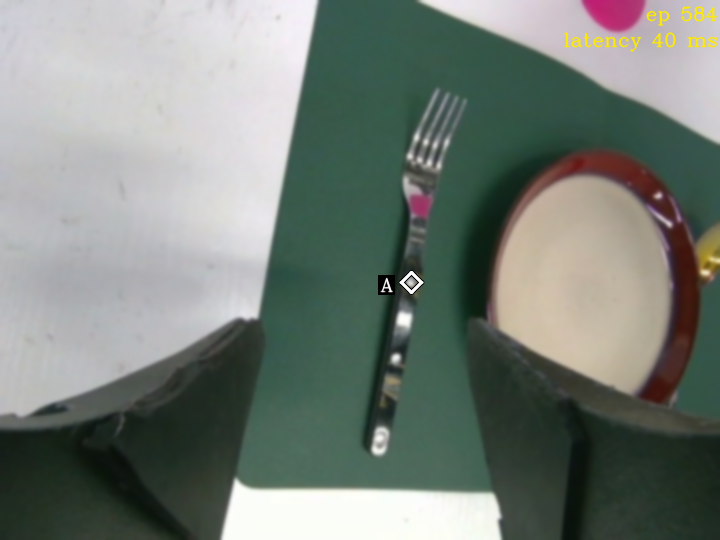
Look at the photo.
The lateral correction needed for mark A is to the right.
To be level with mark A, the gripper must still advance 78 millimetres.
